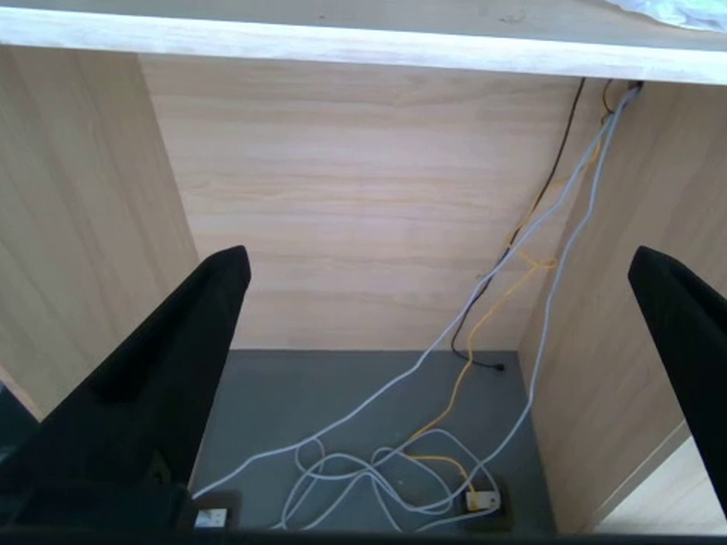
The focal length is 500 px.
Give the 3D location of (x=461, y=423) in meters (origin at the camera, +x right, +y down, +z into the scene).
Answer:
(0.225, 0.345, 1.128)

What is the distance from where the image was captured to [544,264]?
103.9cm

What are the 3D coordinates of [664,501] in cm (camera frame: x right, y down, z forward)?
(47.3, 36.1, 74.7)

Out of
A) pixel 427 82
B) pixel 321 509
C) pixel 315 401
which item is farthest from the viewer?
pixel 315 401

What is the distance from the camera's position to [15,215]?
0.553 m

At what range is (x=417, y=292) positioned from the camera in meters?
1.118

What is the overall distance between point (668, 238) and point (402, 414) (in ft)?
2.286

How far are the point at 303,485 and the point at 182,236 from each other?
0.558m

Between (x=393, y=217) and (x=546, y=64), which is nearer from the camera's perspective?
(x=546, y=64)

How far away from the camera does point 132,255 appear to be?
0.789 metres

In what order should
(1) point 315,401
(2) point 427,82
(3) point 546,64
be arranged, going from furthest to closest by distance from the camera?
(1) point 315,401 → (2) point 427,82 → (3) point 546,64

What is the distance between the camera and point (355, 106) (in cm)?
82.5

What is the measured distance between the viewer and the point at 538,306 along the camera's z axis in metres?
1.111

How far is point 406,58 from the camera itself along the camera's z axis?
272 mm

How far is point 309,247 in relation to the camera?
1.035 m

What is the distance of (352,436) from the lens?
111.4 cm

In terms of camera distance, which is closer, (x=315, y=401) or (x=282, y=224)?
(x=282, y=224)

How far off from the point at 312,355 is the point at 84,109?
0.746 metres

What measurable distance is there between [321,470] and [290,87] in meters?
0.758

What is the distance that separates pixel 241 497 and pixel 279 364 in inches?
12.01

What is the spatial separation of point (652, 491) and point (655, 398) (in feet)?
0.542

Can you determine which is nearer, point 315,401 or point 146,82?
point 146,82

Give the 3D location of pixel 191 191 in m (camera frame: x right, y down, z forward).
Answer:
(-0.306, -0.144, 0.947)
